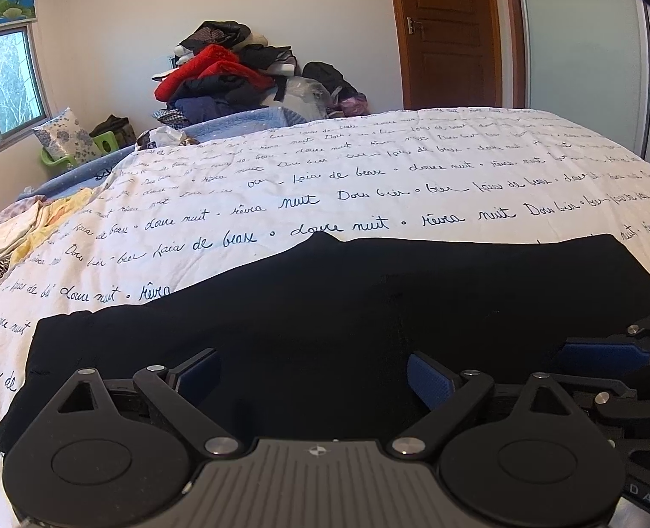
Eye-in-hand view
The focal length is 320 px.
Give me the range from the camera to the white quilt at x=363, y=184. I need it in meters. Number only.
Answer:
0.366
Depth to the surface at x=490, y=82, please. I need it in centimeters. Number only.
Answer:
203.2
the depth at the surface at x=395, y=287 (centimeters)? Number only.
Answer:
19.2
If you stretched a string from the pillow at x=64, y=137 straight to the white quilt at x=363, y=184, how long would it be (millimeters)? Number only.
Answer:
2258
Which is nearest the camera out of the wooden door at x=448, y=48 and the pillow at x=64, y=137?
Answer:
pillow
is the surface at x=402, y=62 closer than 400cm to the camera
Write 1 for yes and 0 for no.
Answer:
1
